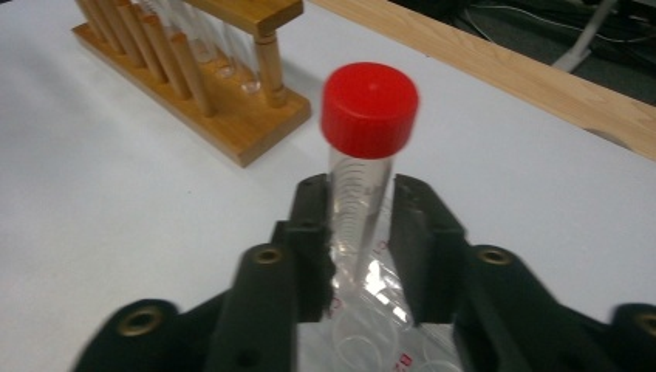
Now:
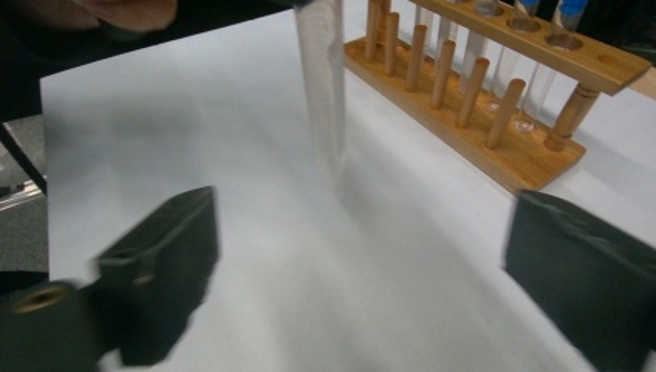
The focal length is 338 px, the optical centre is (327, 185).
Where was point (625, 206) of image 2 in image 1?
hidden
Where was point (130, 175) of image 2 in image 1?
out of view
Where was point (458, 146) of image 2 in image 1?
[184, 120]
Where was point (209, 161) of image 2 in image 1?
out of view
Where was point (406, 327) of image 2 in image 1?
[61, 345]
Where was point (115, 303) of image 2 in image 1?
on the gripper
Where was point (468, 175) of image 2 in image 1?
[192, 150]
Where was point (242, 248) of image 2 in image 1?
out of view
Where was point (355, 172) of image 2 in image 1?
[59, 171]
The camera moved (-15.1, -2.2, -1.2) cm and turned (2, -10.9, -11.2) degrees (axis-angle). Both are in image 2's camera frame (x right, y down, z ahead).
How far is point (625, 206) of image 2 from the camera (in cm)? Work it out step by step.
Match in image 1: hidden, so can't triangulate
Depth ≈ 23.6 cm
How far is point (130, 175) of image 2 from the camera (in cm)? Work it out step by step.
Match in image 1: out of view, so can't triangulate
Depth ≈ 27.3 cm
